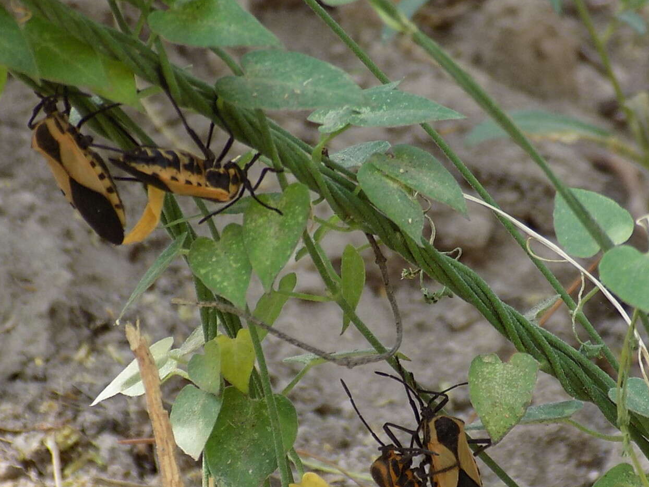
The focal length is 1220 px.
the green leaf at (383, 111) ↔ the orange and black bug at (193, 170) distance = 33mm
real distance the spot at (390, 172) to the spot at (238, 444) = 54mm
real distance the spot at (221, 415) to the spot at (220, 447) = 6mm
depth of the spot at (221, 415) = 213mm
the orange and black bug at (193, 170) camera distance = 198mm
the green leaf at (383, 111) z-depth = 191mm
